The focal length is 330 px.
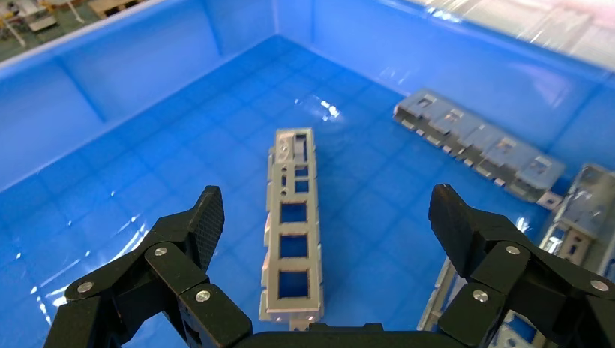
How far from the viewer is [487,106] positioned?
0.235 m

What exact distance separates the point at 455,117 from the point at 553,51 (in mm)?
67

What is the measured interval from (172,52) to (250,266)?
0.195 m

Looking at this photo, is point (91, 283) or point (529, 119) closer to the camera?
point (91, 283)

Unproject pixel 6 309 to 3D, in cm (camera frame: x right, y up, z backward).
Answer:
(-17.3, -7.8, -18.5)

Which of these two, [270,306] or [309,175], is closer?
[270,306]

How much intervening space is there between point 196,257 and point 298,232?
0.064m

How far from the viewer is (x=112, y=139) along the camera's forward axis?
0.861ft

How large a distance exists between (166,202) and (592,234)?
0.257 metres

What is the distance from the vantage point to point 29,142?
0.766 ft

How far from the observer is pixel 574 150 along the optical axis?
0.210 metres

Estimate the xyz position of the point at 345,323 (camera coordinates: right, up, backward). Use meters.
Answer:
(0.020, -0.080, -0.172)

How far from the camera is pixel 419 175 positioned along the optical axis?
226 mm

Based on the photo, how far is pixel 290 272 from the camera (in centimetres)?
16.3

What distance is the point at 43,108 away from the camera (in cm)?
22.8

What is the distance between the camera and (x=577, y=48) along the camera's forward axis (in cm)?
32.2

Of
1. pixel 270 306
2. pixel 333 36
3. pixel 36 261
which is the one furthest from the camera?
pixel 333 36

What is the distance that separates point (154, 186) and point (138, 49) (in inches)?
4.33

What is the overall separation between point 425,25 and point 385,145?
0.091 meters

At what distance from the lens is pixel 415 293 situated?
0.179 m

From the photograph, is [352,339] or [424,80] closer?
[352,339]

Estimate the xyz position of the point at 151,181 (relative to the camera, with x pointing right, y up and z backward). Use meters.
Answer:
(-0.113, -0.006, -0.235)

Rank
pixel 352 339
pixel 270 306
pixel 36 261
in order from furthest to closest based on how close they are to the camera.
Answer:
1. pixel 36 261
2. pixel 270 306
3. pixel 352 339
